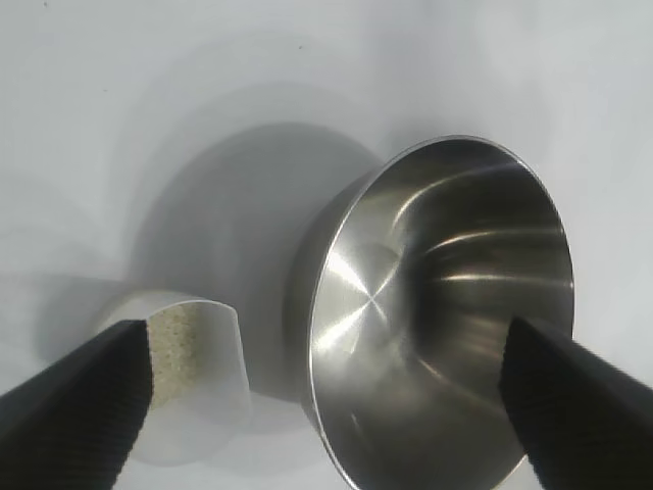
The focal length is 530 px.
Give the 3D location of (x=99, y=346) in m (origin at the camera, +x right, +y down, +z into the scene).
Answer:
(-0.046, 0.022, 0.103)

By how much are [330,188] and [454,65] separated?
15.7 centimetres

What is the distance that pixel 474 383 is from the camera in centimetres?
35.6

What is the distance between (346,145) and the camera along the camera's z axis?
1.241 ft

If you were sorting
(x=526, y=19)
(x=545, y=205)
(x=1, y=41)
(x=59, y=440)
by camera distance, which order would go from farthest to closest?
(x=526, y=19) > (x=545, y=205) > (x=1, y=41) > (x=59, y=440)

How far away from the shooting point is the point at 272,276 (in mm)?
349

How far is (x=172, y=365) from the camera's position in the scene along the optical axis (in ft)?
0.960

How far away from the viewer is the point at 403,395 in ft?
1.181

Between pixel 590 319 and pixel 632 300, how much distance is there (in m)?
0.083

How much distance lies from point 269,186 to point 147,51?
0.106 metres

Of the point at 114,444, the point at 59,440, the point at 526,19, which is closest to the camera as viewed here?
the point at 59,440

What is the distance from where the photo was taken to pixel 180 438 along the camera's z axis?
0.876ft

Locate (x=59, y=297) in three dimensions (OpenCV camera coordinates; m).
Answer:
(-0.143, 0.035, 0.278)

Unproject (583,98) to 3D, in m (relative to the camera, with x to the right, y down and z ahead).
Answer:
(0.244, -0.130, 0.519)

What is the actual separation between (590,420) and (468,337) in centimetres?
29.8

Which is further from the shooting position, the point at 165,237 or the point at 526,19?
the point at 526,19

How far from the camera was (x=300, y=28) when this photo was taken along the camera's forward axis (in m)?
0.356

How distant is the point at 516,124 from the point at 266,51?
9.49 inches

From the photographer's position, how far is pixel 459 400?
349mm

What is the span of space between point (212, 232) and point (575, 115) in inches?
14.87

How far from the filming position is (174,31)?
308 mm

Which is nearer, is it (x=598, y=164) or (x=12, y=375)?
(x=12, y=375)

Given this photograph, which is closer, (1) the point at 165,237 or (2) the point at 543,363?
(2) the point at 543,363
